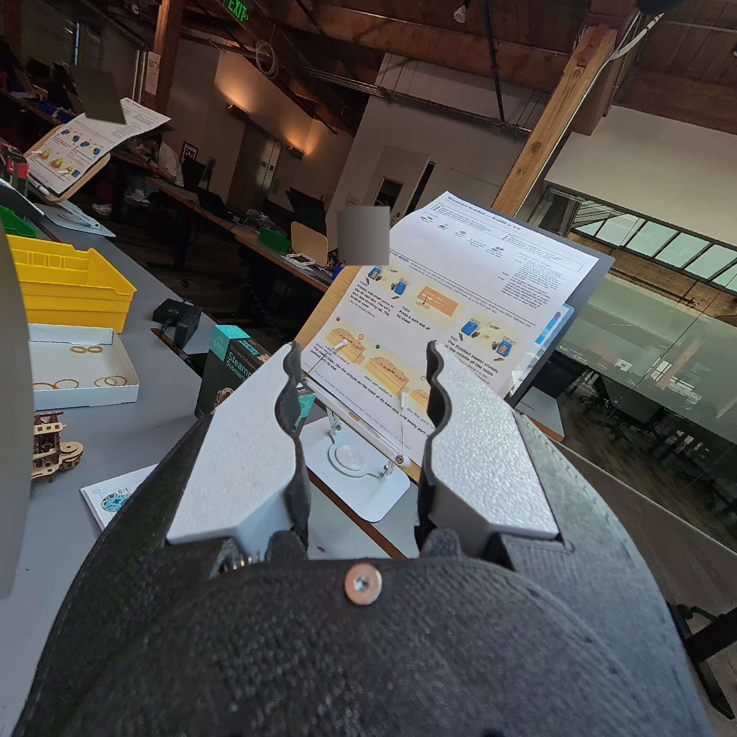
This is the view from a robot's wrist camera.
Input: Does the camera see pixel (659, 367) at a greater distance than pixel (379, 75)? Answer yes or no.
Output: no
Input: For pixel (602, 288) and pixel (260, 223), which is farther from the camera?
Output: pixel (602, 288)
Input: For this image, is pixel (41, 651) less than 0.1 m away from the camera? Answer yes or no.
Output: no
Input: For pixel (712, 9) and pixel (540, 319), how much farther from the camera is the first? Report lengths in m. Roughly is fine.
Output: 1.8 m
Input: distance pixel (712, 9) and pixel (41, 651)
Report lengths in m. Roughly is fine.
Output: 4.3 m
